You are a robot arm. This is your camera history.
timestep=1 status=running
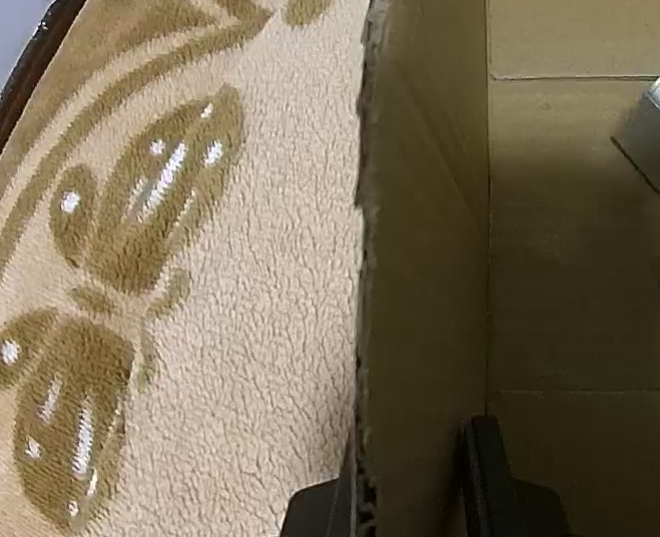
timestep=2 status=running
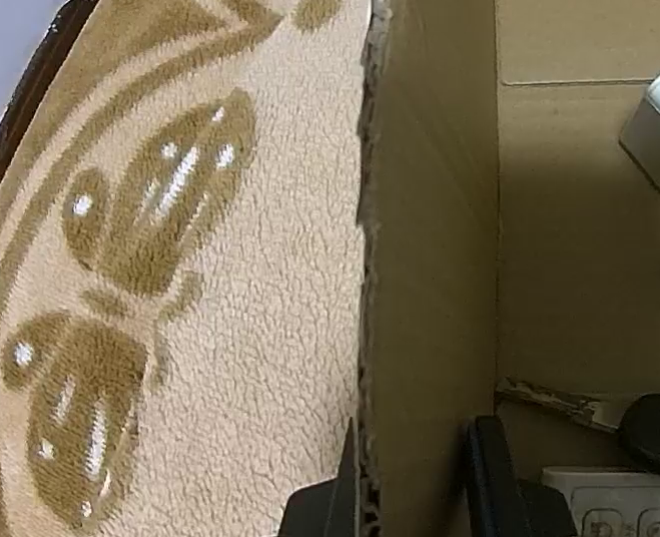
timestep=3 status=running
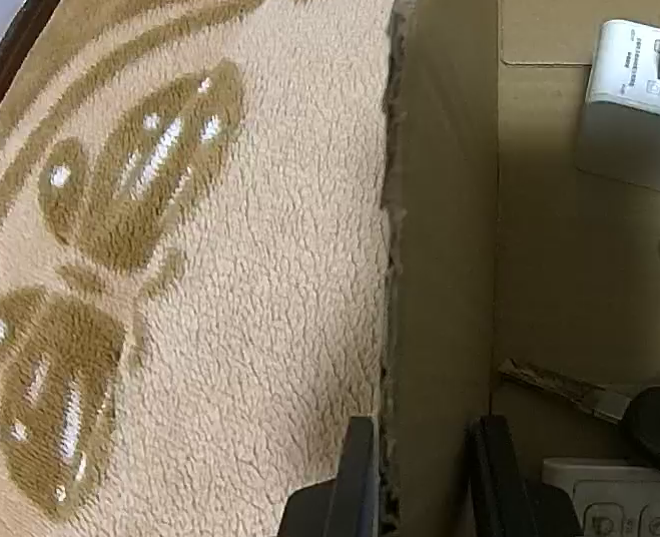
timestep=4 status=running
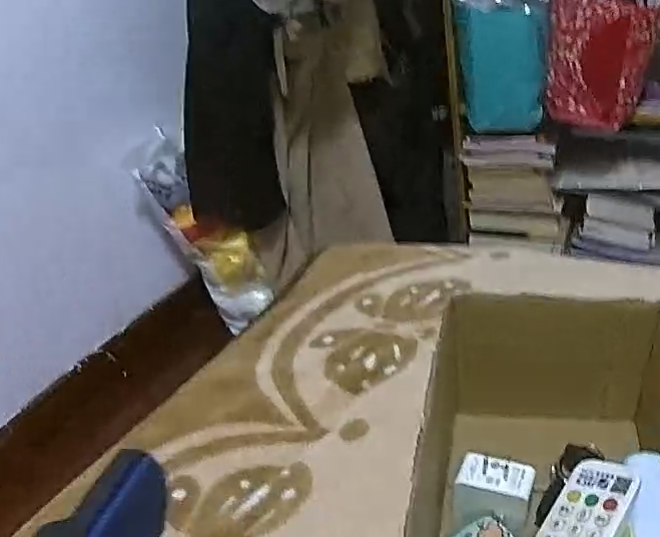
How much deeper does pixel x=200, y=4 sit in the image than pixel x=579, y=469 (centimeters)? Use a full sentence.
The depth of pixel x=200, y=4 exceeds that of pixel x=579, y=469 by 78.1 centimetres.
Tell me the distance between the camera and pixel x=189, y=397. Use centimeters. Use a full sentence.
Pixel x=189, y=397 is at a depth of 54.0 centimetres.
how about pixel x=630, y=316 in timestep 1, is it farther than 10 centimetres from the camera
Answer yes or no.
yes
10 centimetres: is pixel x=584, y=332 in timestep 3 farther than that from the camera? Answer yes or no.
yes
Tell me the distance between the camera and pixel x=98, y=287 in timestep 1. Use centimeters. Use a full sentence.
Measured from the camera, pixel x=98, y=287 in timestep 1 is 25.2 centimetres away.
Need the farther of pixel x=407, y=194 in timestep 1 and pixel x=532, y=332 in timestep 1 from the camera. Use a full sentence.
When pixel x=407, y=194 in timestep 1 and pixel x=532, y=332 in timestep 1 are compared by camera distance, the farther is pixel x=532, y=332 in timestep 1.
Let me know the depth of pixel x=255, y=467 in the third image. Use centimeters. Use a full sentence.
The camera's distance to pixel x=255, y=467 in the third image comes out to 19.0 centimetres.
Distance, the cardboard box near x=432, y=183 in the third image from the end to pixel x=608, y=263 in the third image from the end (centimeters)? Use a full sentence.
The distance of the cardboard box near x=432, y=183 in the third image from the end from pixel x=608, y=263 in the third image from the end is about 8.7 centimetres.
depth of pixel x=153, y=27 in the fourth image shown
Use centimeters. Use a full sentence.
The distance from the camera to pixel x=153, y=27 in the fourth image shown is 123.5 centimetres.
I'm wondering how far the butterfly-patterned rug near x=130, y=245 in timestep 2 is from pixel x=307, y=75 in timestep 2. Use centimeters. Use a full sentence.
Taking depth into account, pixel x=307, y=75 in timestep 2 and the butterfly-patterned rug near x=130, y=245 in timestep 2 are 10.3 centimetres apart.
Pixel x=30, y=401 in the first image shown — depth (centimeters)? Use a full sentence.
From where the picture was taken, pixel x=30, y=401 in the first image shown is about 25.3 centimetres away.
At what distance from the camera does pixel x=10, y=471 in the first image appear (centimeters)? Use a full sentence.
From the lens, pixel x=10, y=471 in the first image is about 24.8 centimetres away.
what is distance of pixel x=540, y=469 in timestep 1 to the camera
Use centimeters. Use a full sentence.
Looking through the camera, pixel x=540, y=469 in timestep 1 is about 15.4 centimetres away.
